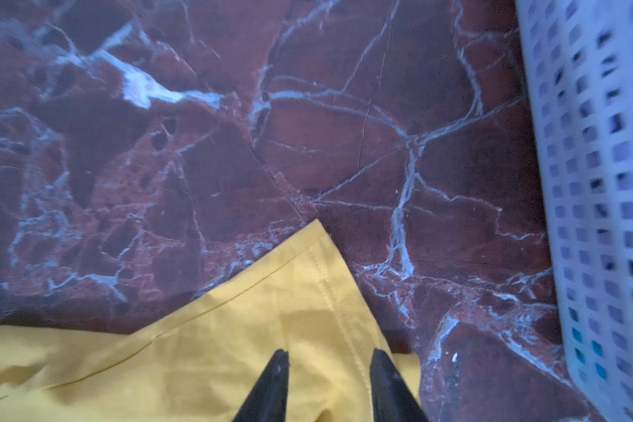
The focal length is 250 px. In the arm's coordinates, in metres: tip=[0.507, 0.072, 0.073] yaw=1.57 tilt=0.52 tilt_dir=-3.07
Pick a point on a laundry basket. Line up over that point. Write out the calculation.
Laundry basket: at (604, 50)
Going straight down, the gripper lands at: (327, 314)
Error right in the image ≈ 0.111 m
Error up in the image ≈ 0.113 m
Image right, in the arm's axes = (cos(yaw), sin(yaw)) = (cos(1.57), sin(1.57)) = (0.001, 1.000)
Image up, in the arm's axes = (-sin(yaw), cos(yaw)) = (-1.000, 0.001)
Move = error right * image right + error up * image up = 0.111 * (0.001, 1.000) + 0.113 * (-1.000, 0.001) = (-0.113, 0.111) m
New position = tip + move = (0.507, 0.072) + (-0.113, 0.111) = (0.394, 0.183) m
Length of the move = sqrt((-0.113)^2 + 0.111^2) = 0.158 m
Lined up to begin with (within 0.02 m)? 0.158 >= 0.02, so no
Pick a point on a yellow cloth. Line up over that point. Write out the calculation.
Yellow cloth: at (166, 380)
Going straight down, the gripper lands at: (327, 314)
Error right in the image ≈ -0.092 m
Error up in the image ≈ -0.033 m
Image right, in the arm's axes = (cos(yaw), sin(yaw)) = (cos(1.57), sin(1.57)) = (0.001, 1.000)
Image up, in the arm's axes = (-sin(yaw), cos(yaw)) = (-1.000, 0.001)
Move = error right * image right + error up * image up = -0.092 * (0.001, 1.000) + (-0.033) * (-1.000, 0.001) = (0.033, -0.092) m
New position = tip + move = (0.507, 0.072) + (0.033, -0.092) = (0.540, -0.020) m
Length of the move = sqrt(0.033^2 + (-0.092)^2) = 0.098 m
Lined up to begin with (within 0.02 m)? 0.098 >= 0.02, so no
